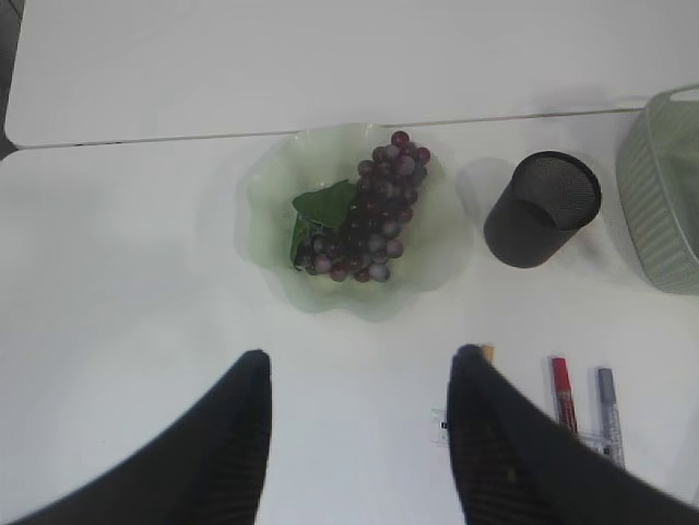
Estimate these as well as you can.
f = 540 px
1. Along the line the hand is pointing, how far ahead of the fingertips does the green leaf near (323, 207) lie? Roughly is fine.
16 inches
2. Within 1.8 inches, is the end effector aimed at the green leaf near (323, 207)? Answer yes or no.
no
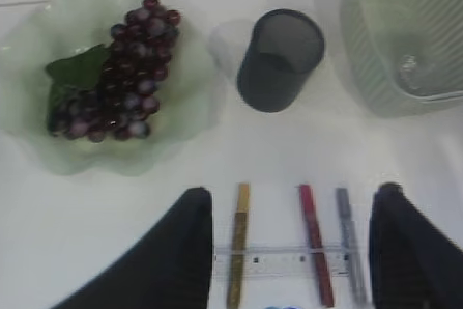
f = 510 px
3. Along the line the hand is pointing, how far ahead of the fingertips does the grape near (139, 130) lie? Roughly is fine.
15 inches
